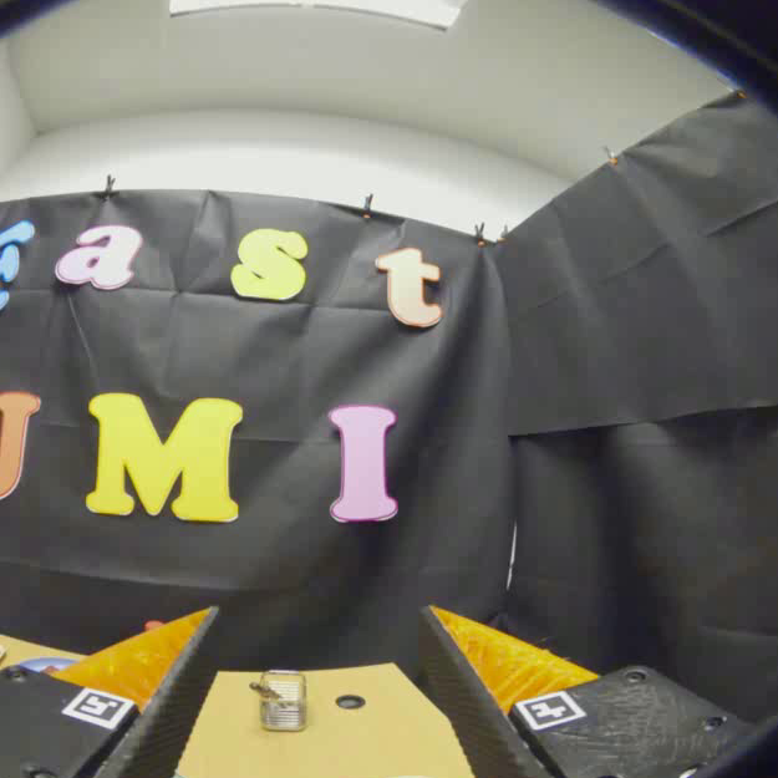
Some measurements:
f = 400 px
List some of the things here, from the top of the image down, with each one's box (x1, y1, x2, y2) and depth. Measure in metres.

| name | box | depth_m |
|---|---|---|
| yellow-green letter S | [232, 228, 309, 300] | 0.948 |
| yellow letter M | [86, 393, 243, 523] | 0.859 |
| pink letter I | [329, 406, 398, 523] | 0.924 |
| clear glass container | [260, 670, 306, 731] | 0.491 |

